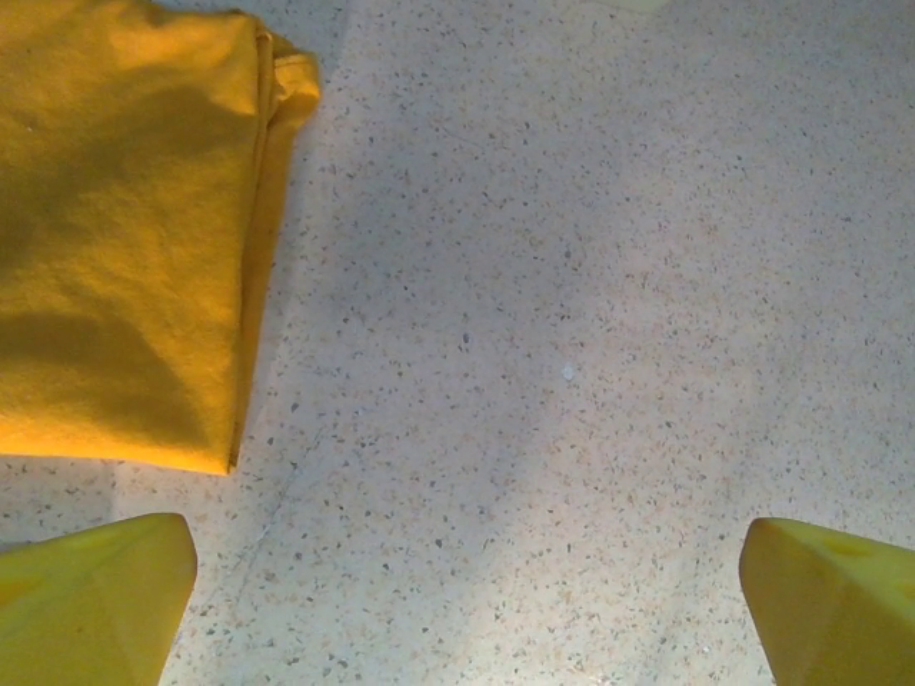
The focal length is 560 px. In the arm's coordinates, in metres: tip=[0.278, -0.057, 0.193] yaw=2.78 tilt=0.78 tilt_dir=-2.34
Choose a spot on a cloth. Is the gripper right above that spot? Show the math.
Cloth: pixel (150, 120)
Spot straight below the gripper: (325, 498)
Error right in the picture ≈ -0.088 m
Error up in the picture ≈ 0.162 m
Picture right, in the arm's axes = (cos(yaw), sin(yaw)) = (cos(2.78), sin(2.78)) = (-0.935, 0.354)
Picture up, in the arm's axes = (-sin(yaw), cos(yaw)) = (-0.354, -0.935)
Move = error right * picture right + error up * picture up = -0.088 * (-0.935, 0.354) + 0.162 * (-0.354, -0.935) = (0.025, -0.183) m
New position = tip + move = (0.278, -0.057) + (0.025, -0.183) = (0.303, -0.240) m
Length of the move = sqrt(0.025^2 + (-0.183)^2) = 0.185 m
Lined up (within 0.02 m)? 0.185 >= 0.02, so no
